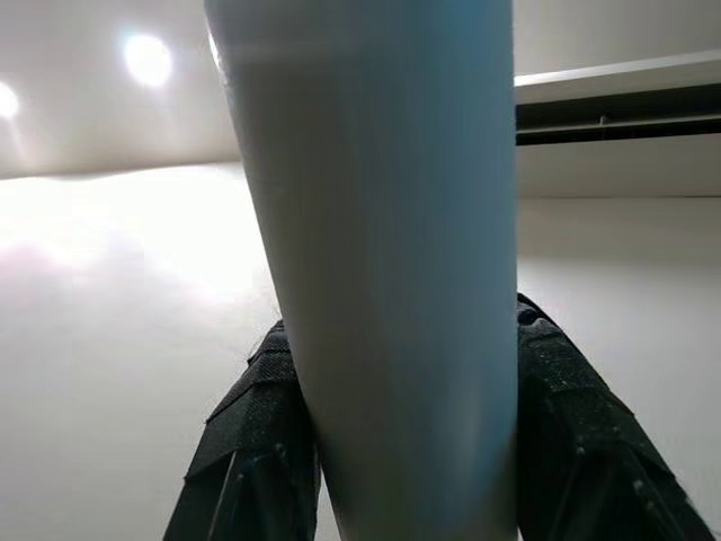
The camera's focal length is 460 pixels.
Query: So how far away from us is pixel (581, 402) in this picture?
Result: 59 mm.
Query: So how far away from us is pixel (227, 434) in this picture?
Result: 60 mm.
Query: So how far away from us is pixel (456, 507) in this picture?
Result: 65 mm.
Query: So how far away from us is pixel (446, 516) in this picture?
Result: 65 mm.
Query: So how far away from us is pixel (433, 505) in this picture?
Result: 65 mm.
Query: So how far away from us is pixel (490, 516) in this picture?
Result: 67 mm.
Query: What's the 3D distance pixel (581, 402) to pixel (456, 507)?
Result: 23 mm.
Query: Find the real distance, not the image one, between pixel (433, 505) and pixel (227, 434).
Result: 31 mm.
